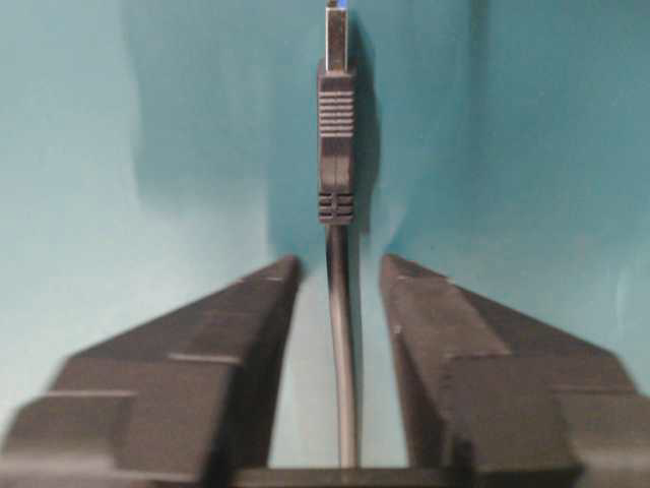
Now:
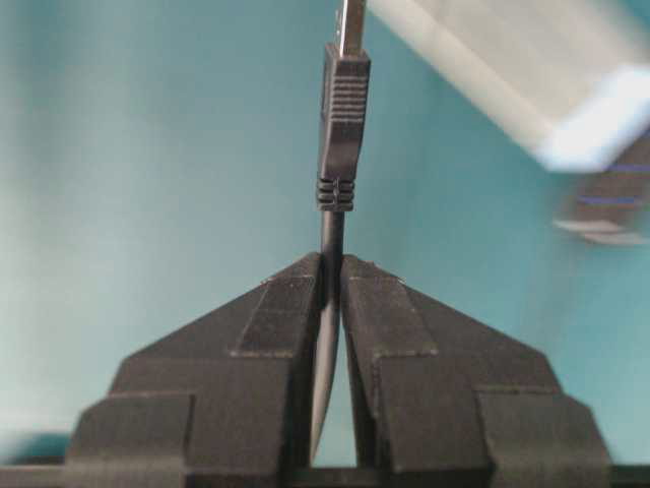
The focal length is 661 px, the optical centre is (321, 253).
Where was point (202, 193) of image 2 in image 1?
out of view
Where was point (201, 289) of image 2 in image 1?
out of view
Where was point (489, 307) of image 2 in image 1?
out of view
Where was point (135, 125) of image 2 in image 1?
out of view
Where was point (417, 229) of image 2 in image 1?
out of view
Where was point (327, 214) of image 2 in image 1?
moved
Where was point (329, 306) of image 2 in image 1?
moved
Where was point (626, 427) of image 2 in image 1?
out of view
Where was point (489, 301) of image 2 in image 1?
out of view
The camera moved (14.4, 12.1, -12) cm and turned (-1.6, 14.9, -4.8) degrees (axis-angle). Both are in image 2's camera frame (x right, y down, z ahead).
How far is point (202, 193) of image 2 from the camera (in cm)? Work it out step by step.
Same point in image 1: out of view, so can't triangulate
Depth by eye ≈ 35.0 cm
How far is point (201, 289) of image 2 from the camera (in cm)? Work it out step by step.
Same point in image 1: out of view, so can't triangulate
Depth by eye ≈ 37.8 cm
